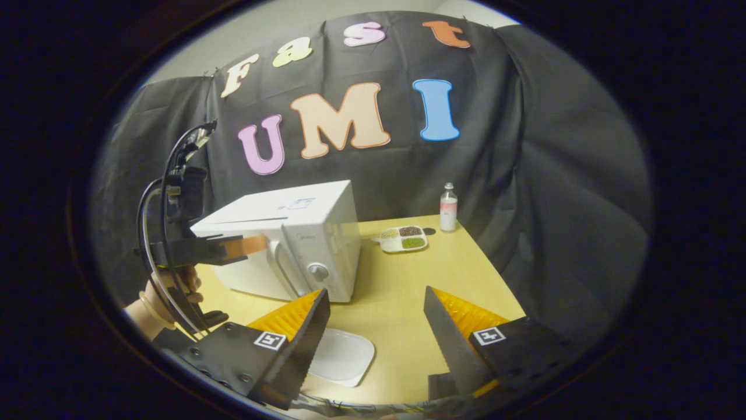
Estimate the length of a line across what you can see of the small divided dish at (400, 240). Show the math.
Actual size ≈ 15.8 cm
Edges: (379, 242), (425, 236)
Size in the image = √((425 − 379)² + (242 − 236)²) = 46 px
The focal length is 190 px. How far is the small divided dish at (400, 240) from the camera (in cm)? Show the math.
Depth = focal length × actual size ÷ size in the image = 190 × 15.8 ÷ 46 = 65.3 cm
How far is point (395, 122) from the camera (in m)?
0.597
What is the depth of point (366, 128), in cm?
61.4
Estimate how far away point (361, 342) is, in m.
0.277
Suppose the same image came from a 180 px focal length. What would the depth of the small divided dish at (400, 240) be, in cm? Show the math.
Depth = focal length × actual size ÷ size in the image = 180 × 15.8 ÷ 46 = 61.8 cm
